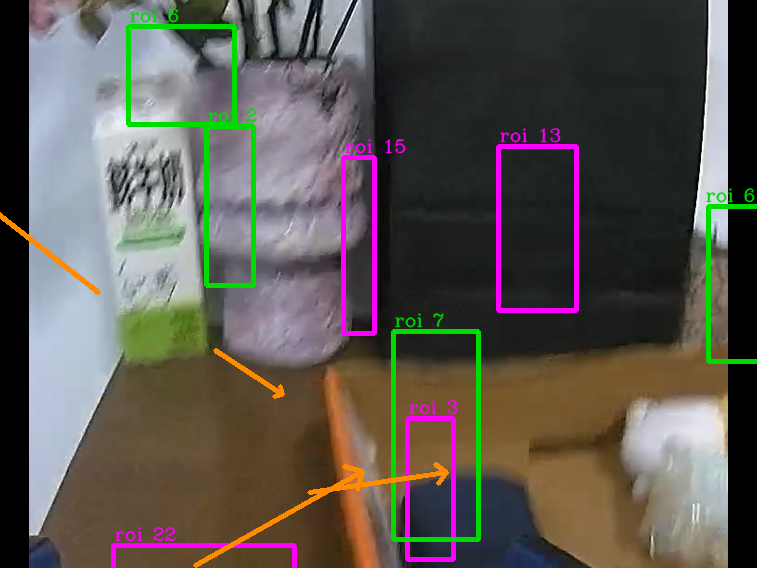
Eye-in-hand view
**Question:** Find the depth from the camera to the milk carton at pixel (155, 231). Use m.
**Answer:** Depth: 0.532m.

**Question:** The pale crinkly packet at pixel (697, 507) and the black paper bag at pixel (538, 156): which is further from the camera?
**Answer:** The black paper bag lies farther out.

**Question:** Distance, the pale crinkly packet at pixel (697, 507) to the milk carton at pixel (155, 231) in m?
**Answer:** roughly 0.431m

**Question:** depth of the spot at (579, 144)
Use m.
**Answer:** I'd say 0.521m.

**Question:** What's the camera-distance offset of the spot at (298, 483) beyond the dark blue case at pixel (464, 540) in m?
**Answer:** The gap is 0.096m.

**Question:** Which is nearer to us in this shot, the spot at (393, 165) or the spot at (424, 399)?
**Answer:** Closer: the spot at (424, 399)

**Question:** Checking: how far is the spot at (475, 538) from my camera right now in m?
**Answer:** I'd say 0.324m.

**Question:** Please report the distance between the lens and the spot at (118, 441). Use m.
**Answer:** Depth: 0.457m.

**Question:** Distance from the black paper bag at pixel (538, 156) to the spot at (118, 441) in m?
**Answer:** Approximately 0.376m.

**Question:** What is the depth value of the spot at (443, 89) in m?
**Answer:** About 0.502m.

